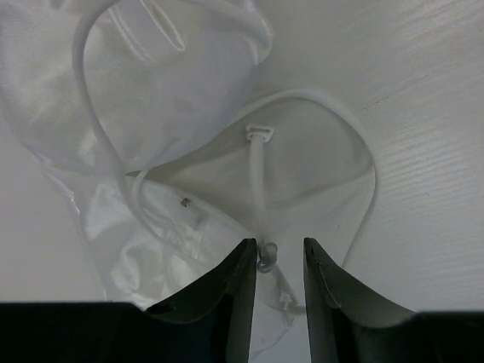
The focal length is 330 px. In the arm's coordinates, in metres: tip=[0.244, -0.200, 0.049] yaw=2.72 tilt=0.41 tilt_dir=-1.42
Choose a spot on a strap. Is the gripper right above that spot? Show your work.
Strap: pixel (256, 170)
Spot straight below the gripper: (294, 208)
Gap right in the picture ≈ -0.019 m
Gap up in the picture ≈ 0.022 m
Picture right, in the arm's axes = (cos(yaw), sin(yaw)) = (cos(2.72), sin(2.72)) = (-0.912, 0.409)
Picture up, in the arm's axes = (-sin(yaw), cos(yaw)) = (-0.409, -0.912)
Move = gap right · picture right + gap up · picture up = -0.019 · (-0.912, 0.409) + 0.022 · (-0.409, -0.912) = (0.008, -0.028) m
Goal = tip + move = (0.244, -0.200) + (0.008, -0.028) = (0.252, -0.228) m
Length of the move = √(0.008² + (-0.028)²) = 0.029 m
Lined up (within 0.02 m)? 0.029 ≥ 0.02, so no
